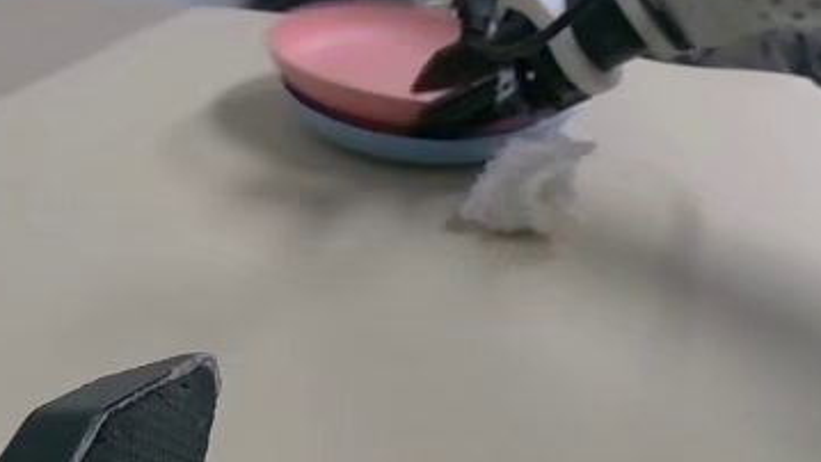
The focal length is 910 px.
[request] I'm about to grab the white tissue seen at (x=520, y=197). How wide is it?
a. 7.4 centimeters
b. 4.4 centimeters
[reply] b
